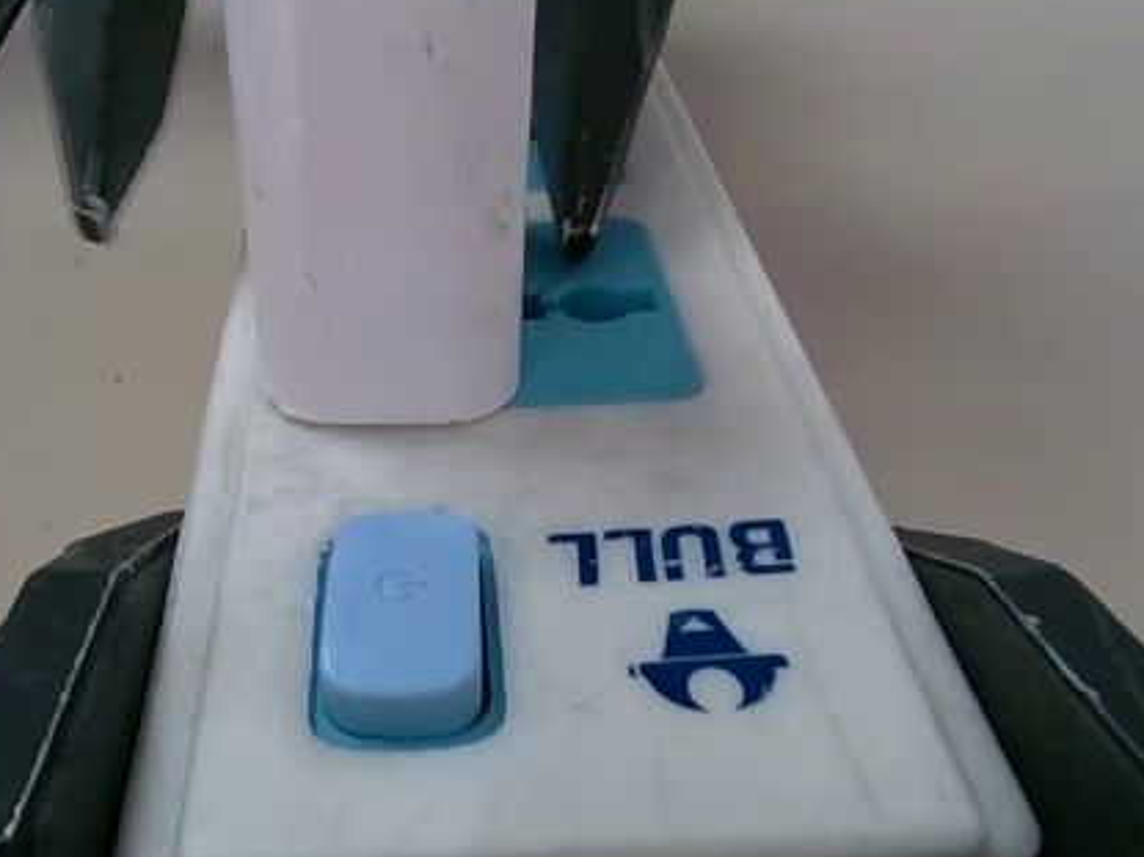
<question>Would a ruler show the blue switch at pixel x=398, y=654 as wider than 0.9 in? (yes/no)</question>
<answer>no</answer>
